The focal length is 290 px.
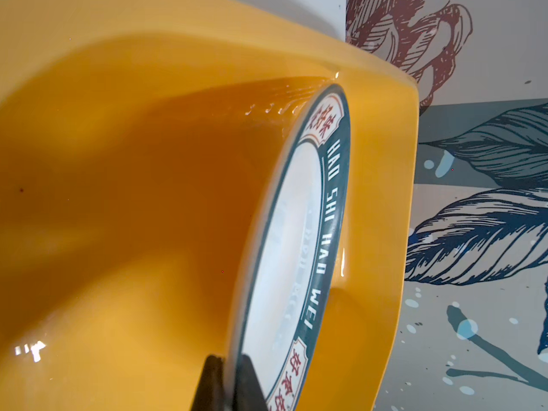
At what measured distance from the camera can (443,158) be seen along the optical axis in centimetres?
36.8

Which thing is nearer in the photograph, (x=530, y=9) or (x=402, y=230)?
(x=402, y=230)

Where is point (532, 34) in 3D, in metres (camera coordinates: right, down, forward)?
(0.230, -0.145, 0.306)

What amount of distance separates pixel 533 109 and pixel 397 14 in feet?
0.527

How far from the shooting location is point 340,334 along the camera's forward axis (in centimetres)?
27.7

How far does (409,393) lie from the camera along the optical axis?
48.2 cm

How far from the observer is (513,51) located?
31.4 centimetres

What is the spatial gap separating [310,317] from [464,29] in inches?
12.32

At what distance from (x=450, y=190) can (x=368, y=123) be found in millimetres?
196

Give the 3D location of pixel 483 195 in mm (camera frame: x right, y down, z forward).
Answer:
(223, -11, 359)

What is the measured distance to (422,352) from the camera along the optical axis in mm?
447

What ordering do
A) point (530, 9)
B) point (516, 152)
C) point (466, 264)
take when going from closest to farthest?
point (530, 9) → point (516, 152) → point (466, 264)

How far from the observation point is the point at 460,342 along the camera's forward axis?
41.6 centimetres

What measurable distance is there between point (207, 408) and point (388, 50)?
395 mm

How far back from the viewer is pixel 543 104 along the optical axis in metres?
0.315

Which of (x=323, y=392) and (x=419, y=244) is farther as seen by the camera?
(x=419, y=244)

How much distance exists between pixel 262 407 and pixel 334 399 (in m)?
0.203

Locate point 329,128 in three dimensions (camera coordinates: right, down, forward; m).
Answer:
(0.026, -0.037, 0.154)

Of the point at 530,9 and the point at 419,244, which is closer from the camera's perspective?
the point at 530,9

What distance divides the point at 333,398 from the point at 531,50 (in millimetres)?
341

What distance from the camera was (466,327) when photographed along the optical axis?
1.332 ft

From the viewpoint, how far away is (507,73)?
1.053ft

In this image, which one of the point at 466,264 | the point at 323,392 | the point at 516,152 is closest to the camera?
the point at 323,392
